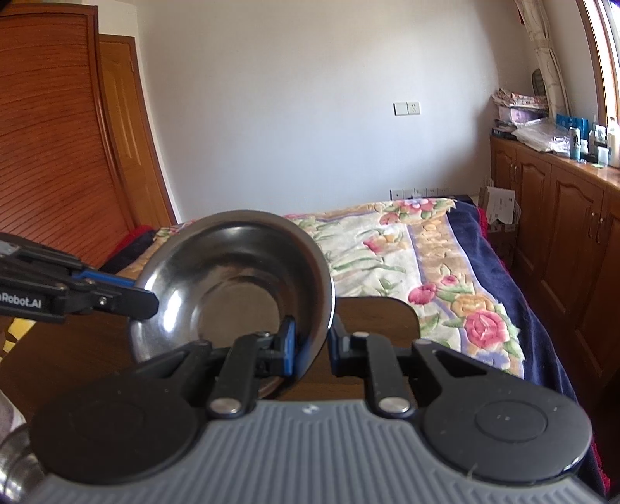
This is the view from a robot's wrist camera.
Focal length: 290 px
The depth at pixel (508, 83) is 1.37 m.
The depth of pixel (275, 205) is 2.17 m.
From the lens, pixel (501, 331) is about 0.53 m away.
The real-world distance between pixel (275, 205) and pixel (395, 81) is approximately 1.26 m.
Pixel (210, 99) and pixel (427, 21) differ in depth, and the closer of them is pixel (427, 21).
Relative to the camera, pixel (78, 203) sits at a depth of 0.93 m.
The camera's distance to pixel (395, 81) comes out to 1.59 m.
A straight line from pixel (210, 99) to pixel (427, 21) would be 1.66 m long.
